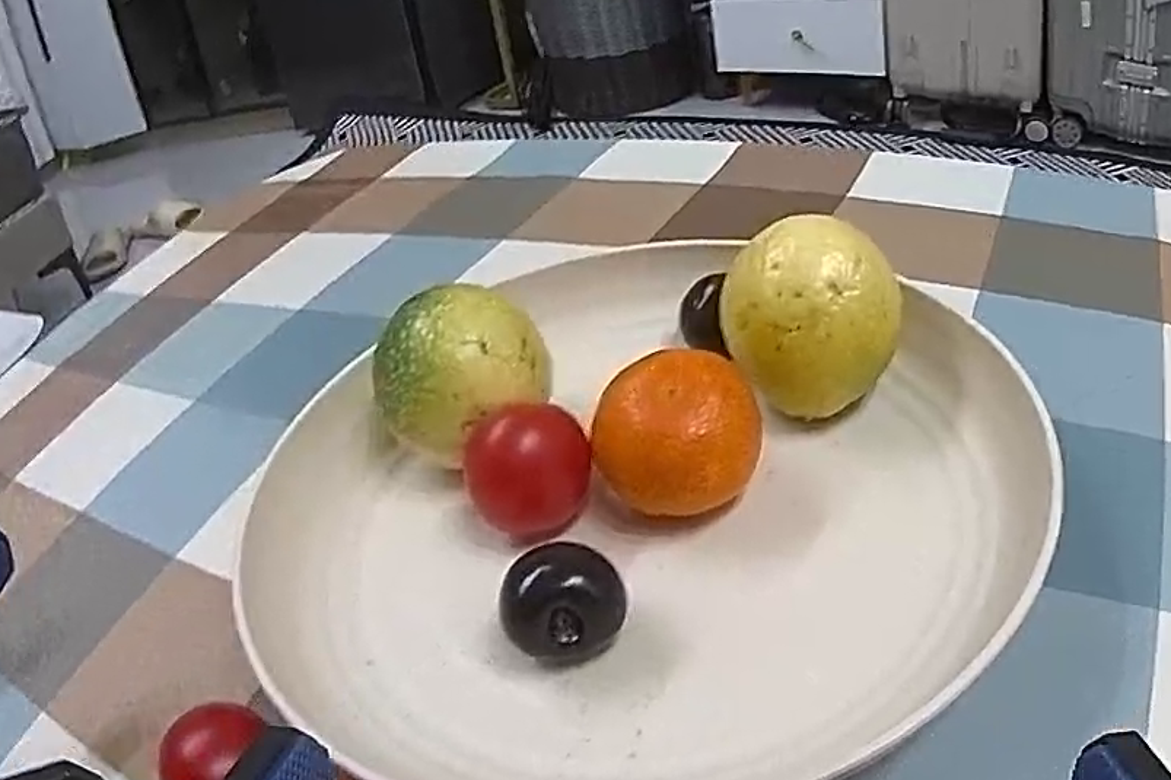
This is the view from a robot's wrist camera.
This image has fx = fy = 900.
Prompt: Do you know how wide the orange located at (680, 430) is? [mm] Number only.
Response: 41

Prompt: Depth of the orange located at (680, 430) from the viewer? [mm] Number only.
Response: 207

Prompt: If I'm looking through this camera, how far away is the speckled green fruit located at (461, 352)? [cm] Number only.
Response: 22.3

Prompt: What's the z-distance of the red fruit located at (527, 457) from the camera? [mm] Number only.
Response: 210

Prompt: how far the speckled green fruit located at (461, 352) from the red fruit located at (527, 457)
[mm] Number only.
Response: 36

